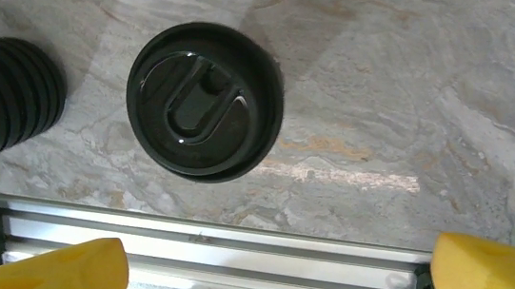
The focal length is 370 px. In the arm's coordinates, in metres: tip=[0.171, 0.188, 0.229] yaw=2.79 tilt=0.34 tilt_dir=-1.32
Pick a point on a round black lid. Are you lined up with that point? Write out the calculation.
Round black lid: at (205, 101)
Spot straight below the gripper: (331, 114)
Error right in the picture ≈ -0.056 m
Error up in the picture ≈ 0.026 m
Picture right, in the arm's axes = (cos(yaw), sin(yaw)) = (cos(2.79), sin(2.79)) = (-0.939, 0.344)
Picture up, in the arm's axes = (-sin(yaw), cos(yaw)) = (-0.344, -0.939)
Move = error right × picture right + error up × picture up = -0.056 × (-0.939, 0.344) + 0.026 × (-0.344, -0.939) = (0.044, -0.044) m
Goal = tip + move = (0.171, 0.188) + (0.044, -0.044) = (0.215, 0.144) m
Distance to move = √(0.044² + (-0.044)²) = 0.062 m
Lined up (within 0.02 m)? 0.062 ≥ 0.02, so no
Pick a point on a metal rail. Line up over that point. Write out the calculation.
Metal rail: at (256, 237)
Spot straight below the gripper: (331, 114)
Error right in the picture ≈ -0.068 m
Error up in the picture ≈ -0.114 m
Picture right, in the arm's axes = (cos(yaw), sin(yaw)) = (cos(2.79), sin(2.79)) = (-0.939, 0.344)
Picture up, in the arm's axes = (-sin(yaw), cos(yaw)) = (-0.344, -0.939)
Move = error right × picture right + error up × picture up = -0.068 × (-0.939, 0.344) + (-0.114) × (-0.344, -0.939) = (0.103, 0.084) m
Goal = tip + move = (0.171, 0.188) + (0.103, 0.084) = (0.274, 0.272) m
Distance to move = √(0.103² + 0.084²) = 0.133 m
Lined up before moving (within 0.02 m)? 0.133 ≥ 0.02, so no
